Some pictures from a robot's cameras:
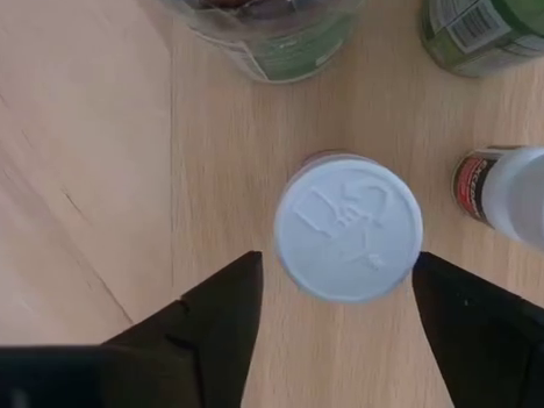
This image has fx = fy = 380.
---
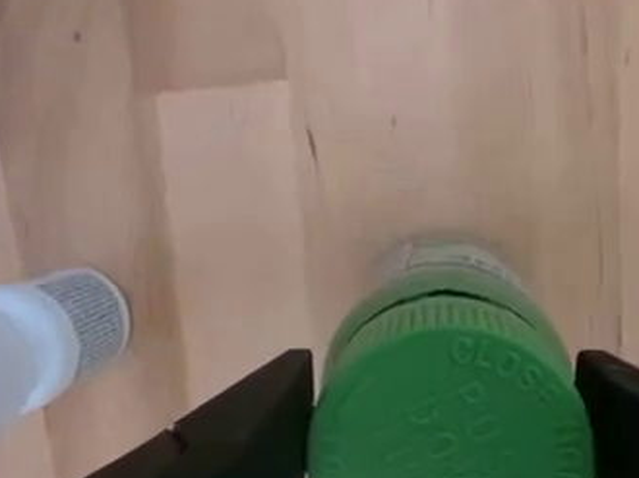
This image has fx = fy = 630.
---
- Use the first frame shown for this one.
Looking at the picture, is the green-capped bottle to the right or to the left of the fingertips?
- Right.
